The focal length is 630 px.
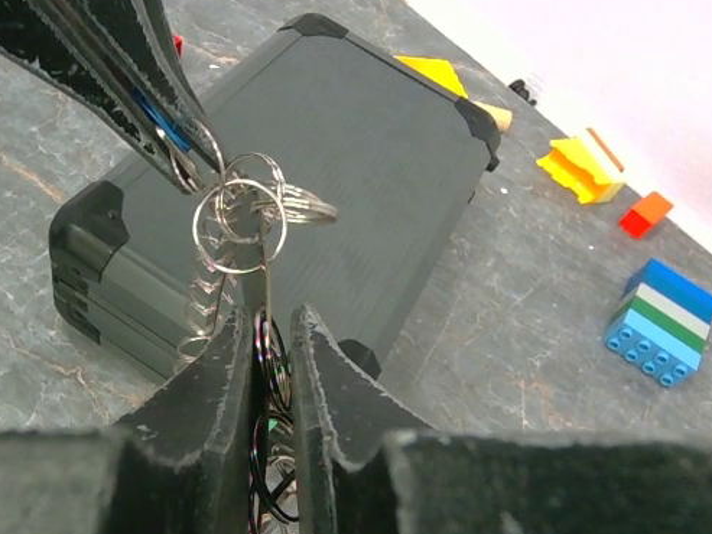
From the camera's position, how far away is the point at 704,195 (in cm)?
69.2

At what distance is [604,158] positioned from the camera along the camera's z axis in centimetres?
67.3

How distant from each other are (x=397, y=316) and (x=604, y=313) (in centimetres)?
27.3

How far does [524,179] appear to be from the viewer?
2.195 feet

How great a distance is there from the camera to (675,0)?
641 mm

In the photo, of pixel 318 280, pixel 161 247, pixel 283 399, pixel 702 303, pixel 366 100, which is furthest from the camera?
pixel 702 303

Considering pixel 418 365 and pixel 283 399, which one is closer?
pixel 283 399

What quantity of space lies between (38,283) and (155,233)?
137 mm

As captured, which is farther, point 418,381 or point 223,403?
point 418,381

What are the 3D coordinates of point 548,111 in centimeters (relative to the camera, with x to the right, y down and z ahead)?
(22.7, -18.7, 77.2)

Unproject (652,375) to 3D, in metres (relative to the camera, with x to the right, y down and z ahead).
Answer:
(0.242, 0.089, 0.550)

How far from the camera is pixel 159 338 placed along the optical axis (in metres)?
0.360

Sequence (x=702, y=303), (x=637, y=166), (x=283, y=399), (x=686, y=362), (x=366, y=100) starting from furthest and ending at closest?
(x=637, y=166) → (x=702, y=303) → (x=686, y=362) → (x=366, y=100) → (x=283, y=399)

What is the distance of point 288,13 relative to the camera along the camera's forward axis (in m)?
0.737

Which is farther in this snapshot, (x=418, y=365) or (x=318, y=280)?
(x=418, y=365)

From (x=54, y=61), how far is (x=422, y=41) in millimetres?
715

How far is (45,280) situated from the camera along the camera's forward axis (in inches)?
16.98

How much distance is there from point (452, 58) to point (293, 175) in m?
0.435

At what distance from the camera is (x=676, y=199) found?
28.11 inches

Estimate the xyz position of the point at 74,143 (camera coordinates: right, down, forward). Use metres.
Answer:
(-0.246, -0.108, 0.516)

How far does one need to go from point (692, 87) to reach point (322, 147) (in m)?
0.427

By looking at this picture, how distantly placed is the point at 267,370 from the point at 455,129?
426 millimetres

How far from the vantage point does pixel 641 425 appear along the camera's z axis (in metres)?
0.518
